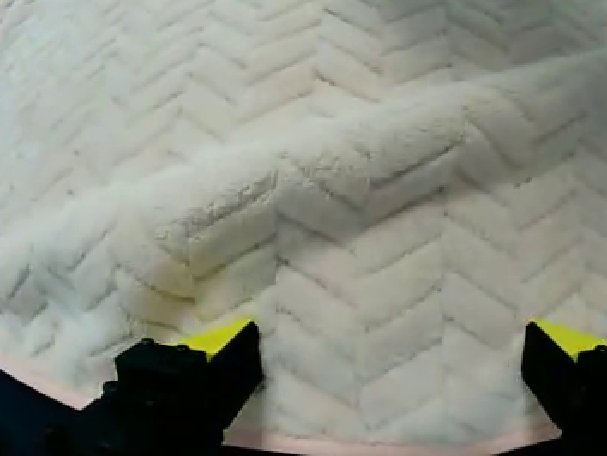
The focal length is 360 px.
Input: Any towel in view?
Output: yep
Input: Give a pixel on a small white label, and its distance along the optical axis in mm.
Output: No small white label in view, so I can't say.
